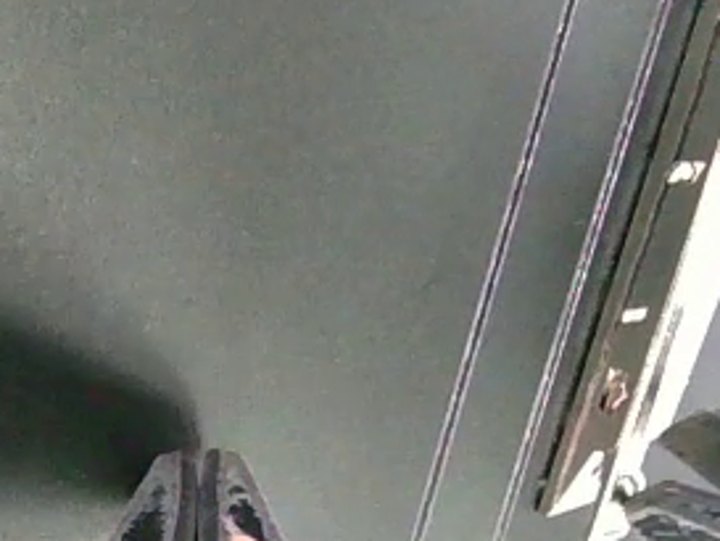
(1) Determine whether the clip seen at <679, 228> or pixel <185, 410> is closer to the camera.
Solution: Pixel <185, 410>.
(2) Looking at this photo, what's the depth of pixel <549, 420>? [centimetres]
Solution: Approx. 19.5 cm.
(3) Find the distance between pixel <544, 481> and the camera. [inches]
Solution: Approx. 7.9 in.
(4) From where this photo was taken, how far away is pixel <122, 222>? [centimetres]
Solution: Approx. 12.4 cm.
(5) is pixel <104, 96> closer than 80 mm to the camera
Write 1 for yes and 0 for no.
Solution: 0
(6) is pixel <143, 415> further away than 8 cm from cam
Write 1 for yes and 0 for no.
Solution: 1
